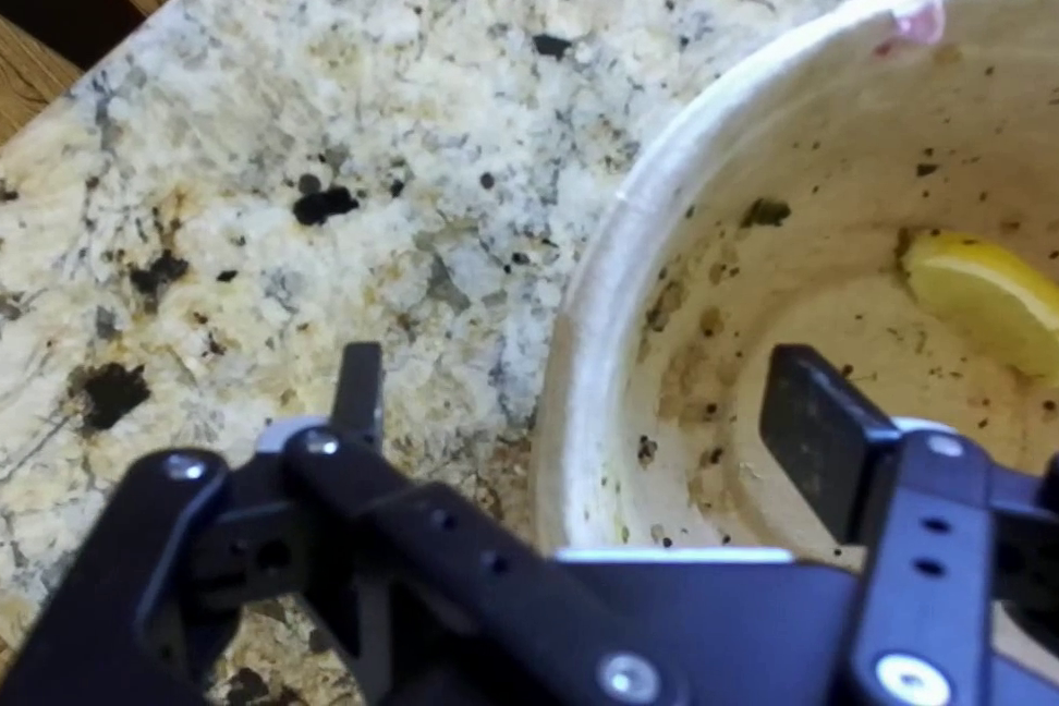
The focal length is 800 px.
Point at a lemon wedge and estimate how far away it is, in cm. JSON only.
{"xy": [1005, 309], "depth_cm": 20.4}
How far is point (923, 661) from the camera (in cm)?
7.0
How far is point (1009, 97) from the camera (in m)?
0.180
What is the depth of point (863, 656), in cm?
7.2
